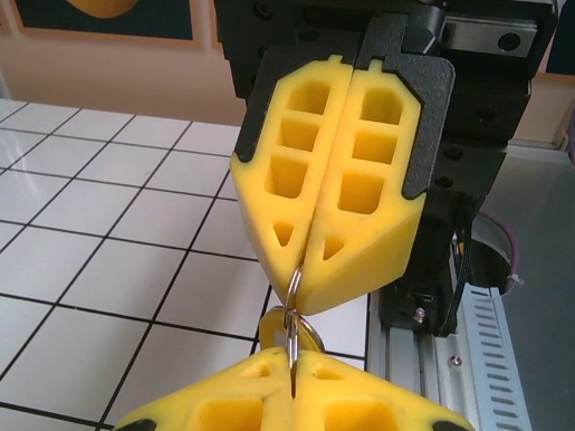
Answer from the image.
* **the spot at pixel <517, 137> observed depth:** 710 mm
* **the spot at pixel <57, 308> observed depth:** 421 mm
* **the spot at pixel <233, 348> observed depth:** 393 mm
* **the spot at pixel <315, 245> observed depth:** 105 mm
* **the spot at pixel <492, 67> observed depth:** 139 mm
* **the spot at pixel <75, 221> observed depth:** 519 mm
